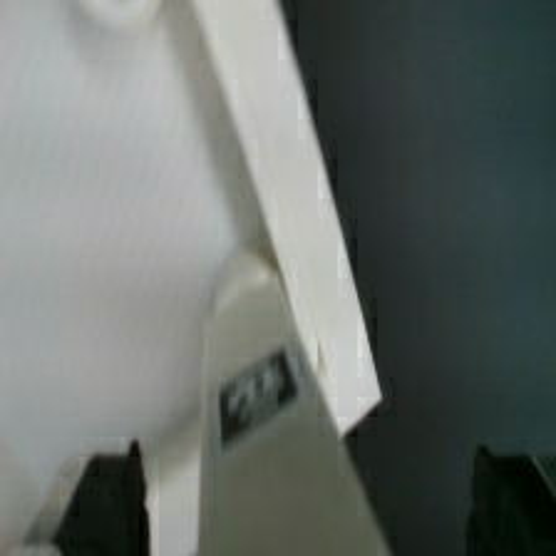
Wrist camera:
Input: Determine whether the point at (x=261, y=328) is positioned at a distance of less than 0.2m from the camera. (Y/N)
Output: Y
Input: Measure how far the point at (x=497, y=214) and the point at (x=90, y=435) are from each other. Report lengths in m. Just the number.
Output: 0.219
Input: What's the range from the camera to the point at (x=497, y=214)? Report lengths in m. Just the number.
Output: 0.211
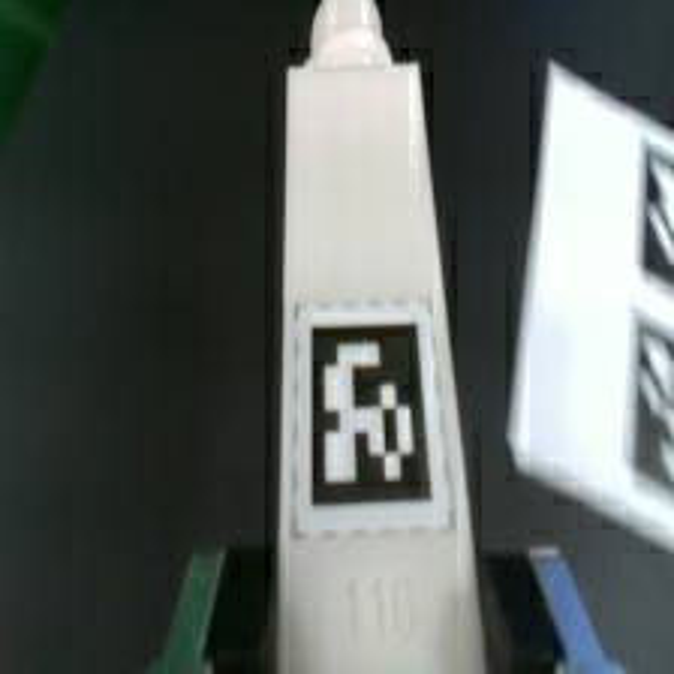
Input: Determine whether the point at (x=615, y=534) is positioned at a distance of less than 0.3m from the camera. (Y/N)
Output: Y
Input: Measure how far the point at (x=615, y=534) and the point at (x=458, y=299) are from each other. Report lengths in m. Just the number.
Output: 0.089
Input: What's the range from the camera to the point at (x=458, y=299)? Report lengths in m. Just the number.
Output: 0.222
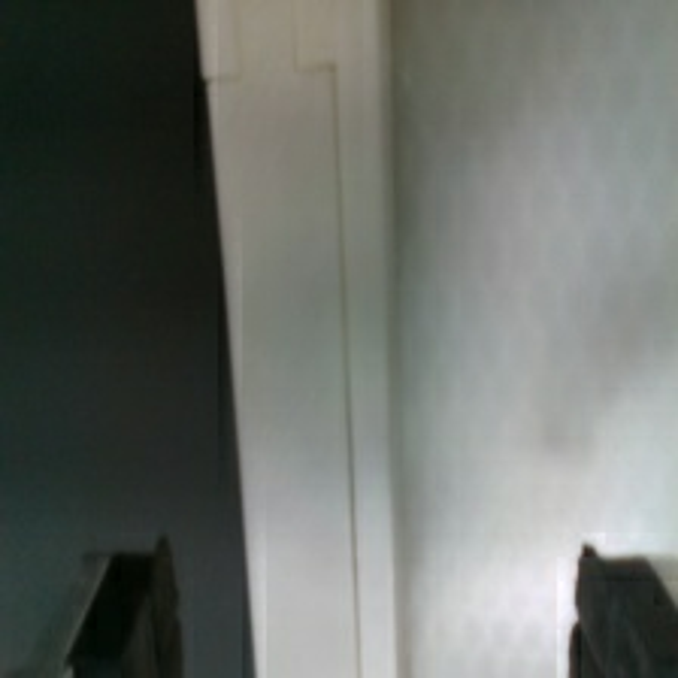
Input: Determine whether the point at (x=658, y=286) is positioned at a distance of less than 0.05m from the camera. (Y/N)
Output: N
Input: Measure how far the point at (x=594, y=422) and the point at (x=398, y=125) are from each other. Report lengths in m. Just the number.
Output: 0.054
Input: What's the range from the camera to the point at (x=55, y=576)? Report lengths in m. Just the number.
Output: 0.135
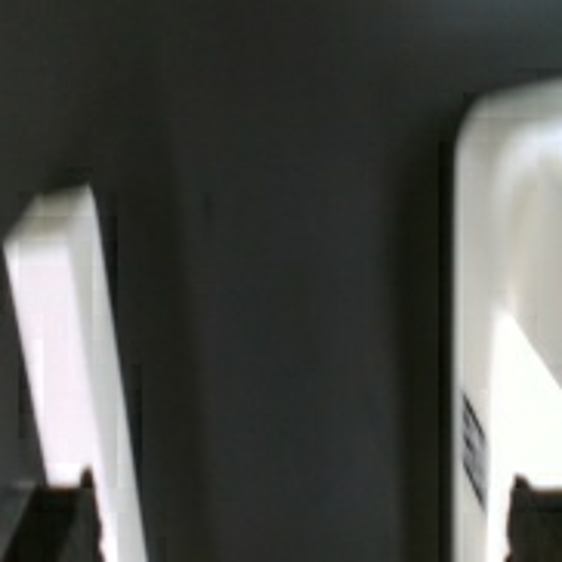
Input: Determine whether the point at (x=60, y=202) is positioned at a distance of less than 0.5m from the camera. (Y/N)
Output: Y
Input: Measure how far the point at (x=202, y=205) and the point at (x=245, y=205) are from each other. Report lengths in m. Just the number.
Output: 0.017
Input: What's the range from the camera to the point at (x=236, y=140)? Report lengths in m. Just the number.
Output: 0.188
